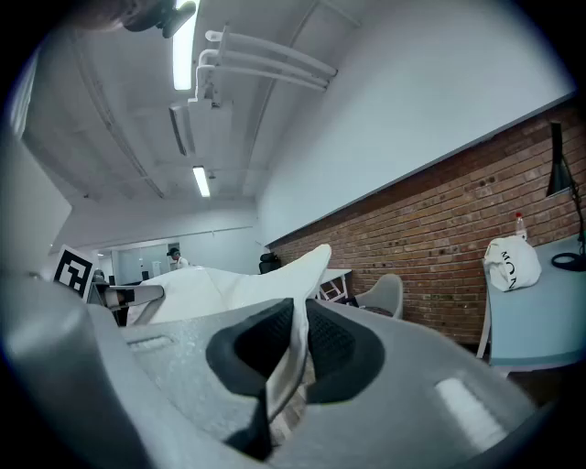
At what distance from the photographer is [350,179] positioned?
3.837ft

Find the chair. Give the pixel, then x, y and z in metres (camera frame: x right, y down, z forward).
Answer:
(384, 295), at (0.646, 0.476, 0.852)

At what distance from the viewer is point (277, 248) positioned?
3.494 m

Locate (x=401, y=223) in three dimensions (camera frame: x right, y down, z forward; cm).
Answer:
(84.9, -5.1, 94.7)

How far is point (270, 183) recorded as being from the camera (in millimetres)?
2945

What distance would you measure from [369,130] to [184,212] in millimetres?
4619

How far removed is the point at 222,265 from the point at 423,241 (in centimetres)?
432.6

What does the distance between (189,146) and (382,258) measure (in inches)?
111.17

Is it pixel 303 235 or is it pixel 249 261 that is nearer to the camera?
pixel 303 235

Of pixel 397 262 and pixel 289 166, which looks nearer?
pixel 397 262

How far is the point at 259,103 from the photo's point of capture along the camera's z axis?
1.513 m

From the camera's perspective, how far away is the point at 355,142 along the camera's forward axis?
1.032 m

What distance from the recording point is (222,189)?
11.558ft

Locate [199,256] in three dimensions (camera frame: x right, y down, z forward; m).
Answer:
(-2.762, 0.761, 3.434)

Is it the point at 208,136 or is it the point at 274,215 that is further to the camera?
the point at 274,215

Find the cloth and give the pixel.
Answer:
(287,366)

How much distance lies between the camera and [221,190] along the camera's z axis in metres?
3.604

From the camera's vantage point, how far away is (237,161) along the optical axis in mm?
2642

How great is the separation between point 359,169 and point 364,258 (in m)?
0.865
